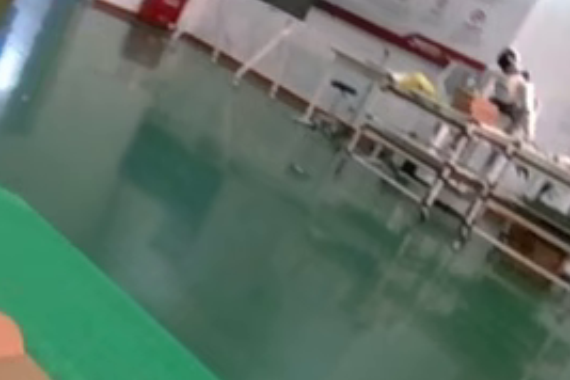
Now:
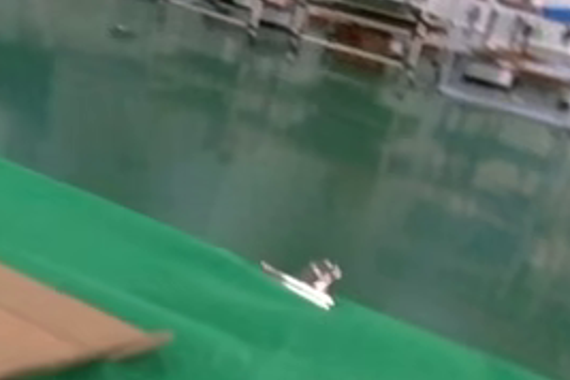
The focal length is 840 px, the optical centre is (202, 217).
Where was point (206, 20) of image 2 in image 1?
[382, 184]
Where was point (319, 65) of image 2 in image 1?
[483, 261]
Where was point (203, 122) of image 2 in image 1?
[350, 286]
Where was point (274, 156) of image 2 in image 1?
[411, 343]
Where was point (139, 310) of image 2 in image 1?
out of view
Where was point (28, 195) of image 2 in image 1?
[158, 362]
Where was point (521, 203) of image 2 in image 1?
out of view
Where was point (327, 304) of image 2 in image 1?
out of view
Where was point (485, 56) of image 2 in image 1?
out of view
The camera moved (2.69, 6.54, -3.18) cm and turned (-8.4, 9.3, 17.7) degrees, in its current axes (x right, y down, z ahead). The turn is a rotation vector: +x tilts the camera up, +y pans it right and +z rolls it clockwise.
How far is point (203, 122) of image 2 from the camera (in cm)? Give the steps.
Same point in image 1: (350, 286)
Lens distortion: small
With the camera's turn undone = (350, 286) rotated by (8.4, -9.3, -17.7) degrees = (209, 137)
Disparity in y = 137 - 122 = 15 px
Pixels from centre = 137 - 217 = -80 px
Depth = (focal length * move down - pixels from centre * move ahead) / disparity = (840 * 6.54 - (-80) * (-3.18)) / 15 = (5493.6 - 254.4) / 15 = 5239.2 / 15 = 349.3 cm
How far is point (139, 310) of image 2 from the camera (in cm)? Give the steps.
Same point in image 1: out of view, so can't triangulate
Depth: about 61.3 cm
